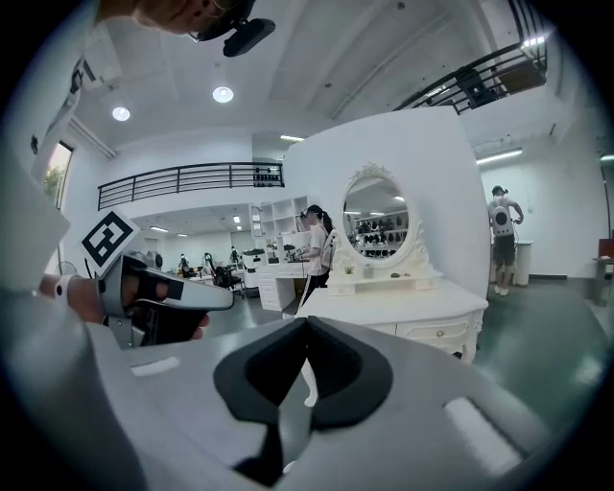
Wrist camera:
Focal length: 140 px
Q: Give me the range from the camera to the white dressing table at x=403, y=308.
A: approx. 60.5 centimetres
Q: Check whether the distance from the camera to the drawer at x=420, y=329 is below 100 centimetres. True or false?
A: true
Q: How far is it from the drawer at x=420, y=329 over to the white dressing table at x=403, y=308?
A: approx. 13.5 centimetres
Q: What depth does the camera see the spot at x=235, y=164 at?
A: approx. 387.0 centimetres
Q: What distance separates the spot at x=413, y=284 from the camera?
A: approx. 75.0 centimetres
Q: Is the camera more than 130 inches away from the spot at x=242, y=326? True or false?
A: false
